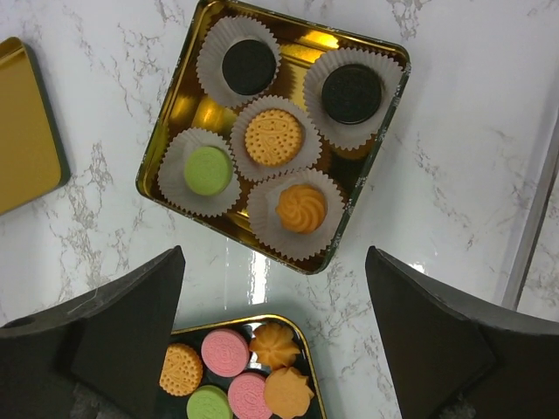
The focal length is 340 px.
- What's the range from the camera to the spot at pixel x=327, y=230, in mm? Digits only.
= 269
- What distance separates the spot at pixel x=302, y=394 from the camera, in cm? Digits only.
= 28.1
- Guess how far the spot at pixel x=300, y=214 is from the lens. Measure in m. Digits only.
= 0.278
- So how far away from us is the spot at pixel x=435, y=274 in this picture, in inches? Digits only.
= 10.6
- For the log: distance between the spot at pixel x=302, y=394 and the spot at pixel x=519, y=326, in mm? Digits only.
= 252
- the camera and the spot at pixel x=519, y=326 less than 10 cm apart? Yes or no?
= yes
